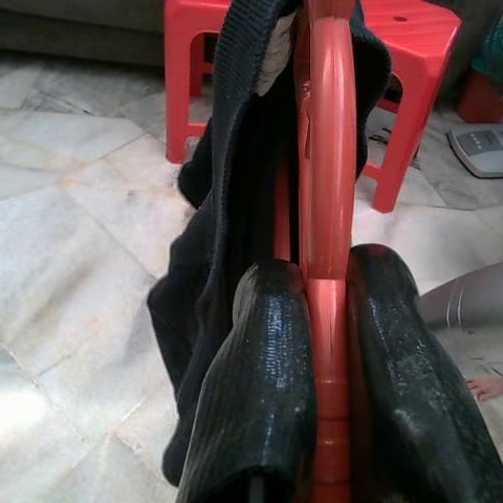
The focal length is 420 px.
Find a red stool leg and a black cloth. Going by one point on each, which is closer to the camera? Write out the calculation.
Red stool leg: pixel (176, 42), depth ≈ 99.8 cm
Black cloth: pixel (227, 178), depth ≈ 12.1 cm
Compare the depths: 12.1 < 99.8
Closer: black cloth
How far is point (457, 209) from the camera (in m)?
1.225
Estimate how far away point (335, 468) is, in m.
0.066
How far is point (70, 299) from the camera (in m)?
0.915
